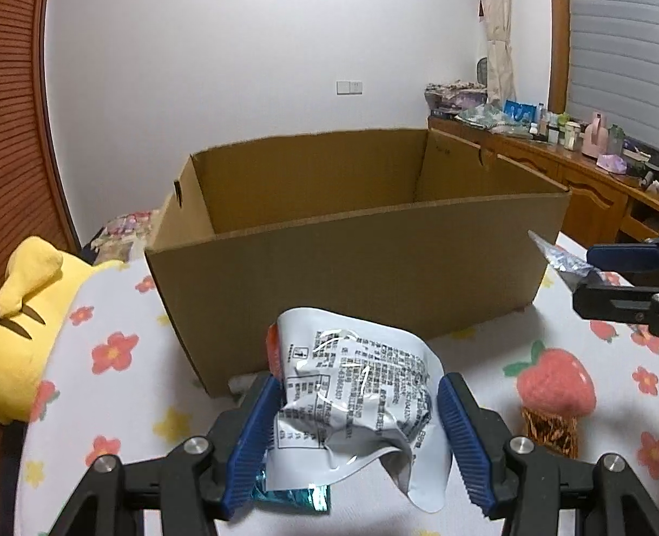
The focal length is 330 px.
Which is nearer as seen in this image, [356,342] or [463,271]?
[356,342]

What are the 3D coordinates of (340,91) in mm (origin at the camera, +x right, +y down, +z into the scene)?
(47, -1112, 1890)

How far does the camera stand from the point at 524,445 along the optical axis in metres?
0.07

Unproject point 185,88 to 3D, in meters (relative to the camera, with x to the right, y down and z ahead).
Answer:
(-0.860, -1.054, 1.613)

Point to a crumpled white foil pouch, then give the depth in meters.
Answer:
(354, 390), 0.096 meters

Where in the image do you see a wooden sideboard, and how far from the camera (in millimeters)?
(597, 195), 996 millimeters

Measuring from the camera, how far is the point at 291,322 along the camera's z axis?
0.12 meters

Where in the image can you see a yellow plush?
(18, 335)

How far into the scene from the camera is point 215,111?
68.79 inches

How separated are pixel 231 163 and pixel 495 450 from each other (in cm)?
36.4

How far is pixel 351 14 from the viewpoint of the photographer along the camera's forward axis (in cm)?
162.0

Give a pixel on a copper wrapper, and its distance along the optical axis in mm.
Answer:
(548, 425), 156 mm

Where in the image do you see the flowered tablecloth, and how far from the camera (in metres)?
[110, 411], 0.200 metres

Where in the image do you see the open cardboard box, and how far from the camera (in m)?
[354,270], 0.188 m

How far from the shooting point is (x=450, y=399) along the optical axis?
3.75 inches

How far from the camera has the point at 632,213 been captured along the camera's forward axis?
0.86 m

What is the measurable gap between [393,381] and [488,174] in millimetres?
285

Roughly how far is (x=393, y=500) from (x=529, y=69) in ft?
7.45

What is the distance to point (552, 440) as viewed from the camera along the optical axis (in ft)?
0.51

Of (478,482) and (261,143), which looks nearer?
(478,482)

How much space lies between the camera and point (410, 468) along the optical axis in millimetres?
88

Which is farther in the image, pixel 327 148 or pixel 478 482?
pixel 327 148
